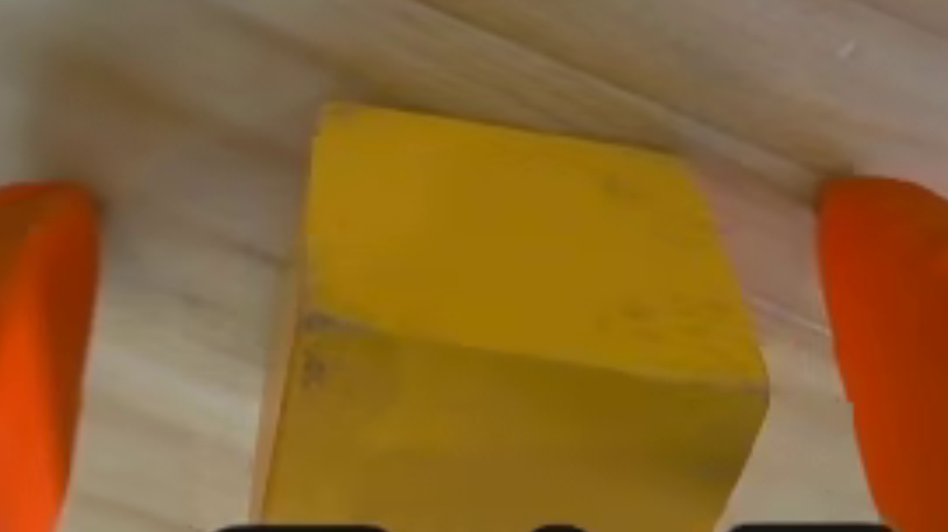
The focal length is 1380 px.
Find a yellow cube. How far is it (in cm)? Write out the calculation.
Location: (519, 330)
Opposite edges: (284, 321), (765, 396)
Size in pixels = √((765 − 284)² + (396 − 321)²) = 487 px
Actual size ≈ 4.0 cm
Depth = focal length × actual size / size in pixels = 1380 × 4.0 / 487 = 11.3 cm
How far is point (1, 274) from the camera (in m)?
0.119
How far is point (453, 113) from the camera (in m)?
0.143
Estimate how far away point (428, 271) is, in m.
0.119
